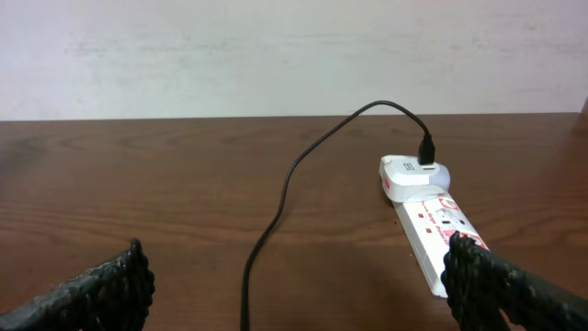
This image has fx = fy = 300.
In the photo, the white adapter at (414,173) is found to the right of the gripper.
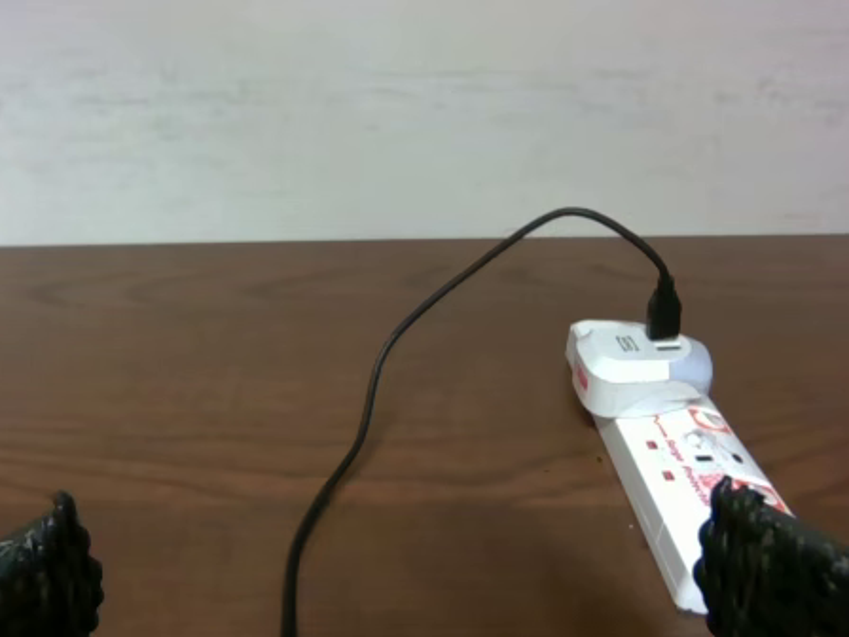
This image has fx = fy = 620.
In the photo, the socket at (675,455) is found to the right of the gripper.
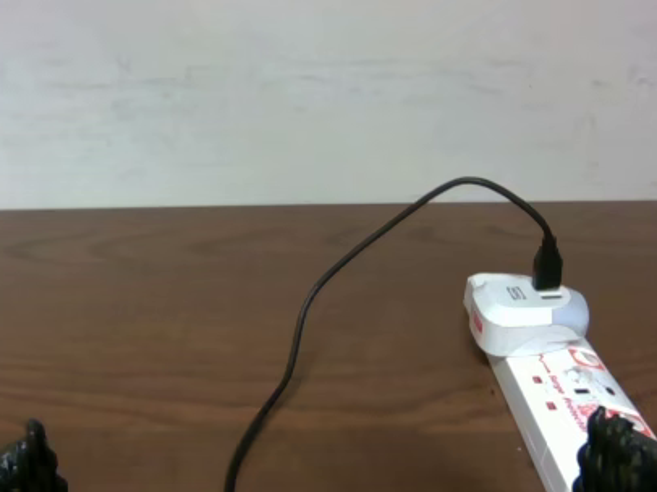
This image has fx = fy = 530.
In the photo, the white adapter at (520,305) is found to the right of the gripper.
